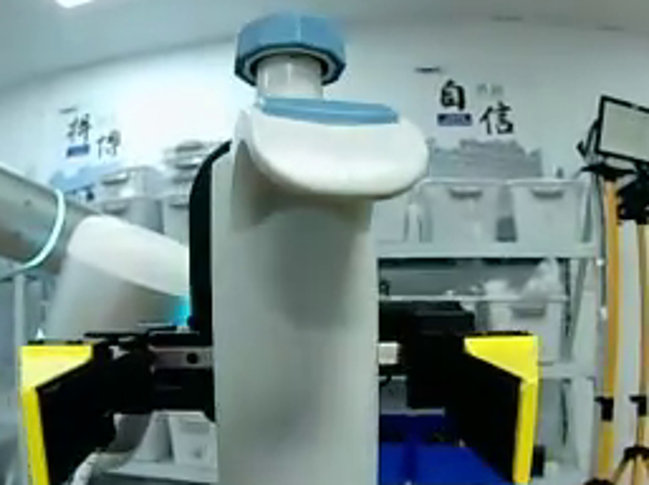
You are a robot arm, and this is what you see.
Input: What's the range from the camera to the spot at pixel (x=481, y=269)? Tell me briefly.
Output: Roughly 2.17 meters from the viewpoint.
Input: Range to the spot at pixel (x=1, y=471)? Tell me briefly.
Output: Around 2.14 meters.
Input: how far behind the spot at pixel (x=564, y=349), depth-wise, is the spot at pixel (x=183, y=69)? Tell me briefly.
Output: 0.63 meters, approximately.
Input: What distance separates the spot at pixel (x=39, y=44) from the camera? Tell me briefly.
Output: Estimated at 2.55 meters.
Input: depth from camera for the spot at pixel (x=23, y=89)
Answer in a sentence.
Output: The spot at pixel (x=23, y=89) sits about 2.89 meters away.
